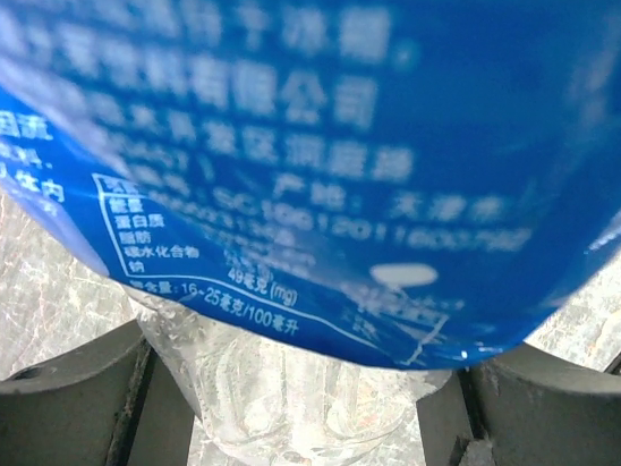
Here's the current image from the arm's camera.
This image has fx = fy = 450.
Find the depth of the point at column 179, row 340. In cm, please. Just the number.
9.5
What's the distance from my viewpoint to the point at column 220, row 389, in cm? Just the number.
10.0
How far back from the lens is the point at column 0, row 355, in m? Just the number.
0.500
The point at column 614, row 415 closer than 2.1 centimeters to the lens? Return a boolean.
False
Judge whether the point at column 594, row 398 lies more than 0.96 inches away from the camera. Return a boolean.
True
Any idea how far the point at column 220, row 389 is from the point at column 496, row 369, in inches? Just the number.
2.3
